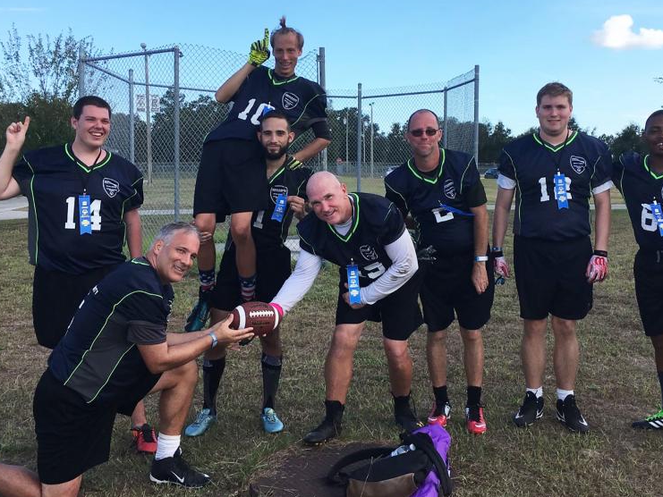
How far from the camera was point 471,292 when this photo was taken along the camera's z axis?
4.39 metres

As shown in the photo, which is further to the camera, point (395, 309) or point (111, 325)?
point (395, 309)

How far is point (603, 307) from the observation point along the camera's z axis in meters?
7.81

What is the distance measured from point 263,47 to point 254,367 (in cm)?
268

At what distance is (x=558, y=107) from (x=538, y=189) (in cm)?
54

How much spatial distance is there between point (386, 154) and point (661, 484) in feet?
31.7

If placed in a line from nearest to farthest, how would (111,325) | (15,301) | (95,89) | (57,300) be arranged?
(111,325), (57,300), (15,301), (95,89)

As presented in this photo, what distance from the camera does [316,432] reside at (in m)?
4.14

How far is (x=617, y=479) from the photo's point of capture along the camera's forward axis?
3.62 meters

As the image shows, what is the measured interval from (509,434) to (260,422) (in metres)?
1.70

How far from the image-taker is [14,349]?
6.34 metres

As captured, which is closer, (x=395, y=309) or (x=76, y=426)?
(x=76, y=426)

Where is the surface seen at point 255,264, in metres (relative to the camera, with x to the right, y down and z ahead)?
(-0.53, 0.11, 4.62)

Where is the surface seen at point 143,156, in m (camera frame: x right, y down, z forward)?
(-2.79, -1.36, 9.84)

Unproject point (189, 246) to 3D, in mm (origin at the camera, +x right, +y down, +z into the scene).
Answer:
(-733, -11, 3406)

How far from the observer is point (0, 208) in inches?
947

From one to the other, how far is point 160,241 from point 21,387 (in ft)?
8.99

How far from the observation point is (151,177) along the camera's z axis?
10.0m

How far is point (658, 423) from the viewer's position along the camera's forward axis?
14.2ft

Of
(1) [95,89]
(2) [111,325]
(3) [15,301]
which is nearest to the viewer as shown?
(2) [111,325]

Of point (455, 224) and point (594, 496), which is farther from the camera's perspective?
point (455, 224)

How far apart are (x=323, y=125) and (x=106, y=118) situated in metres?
1.64

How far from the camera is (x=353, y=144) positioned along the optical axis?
43.2ft
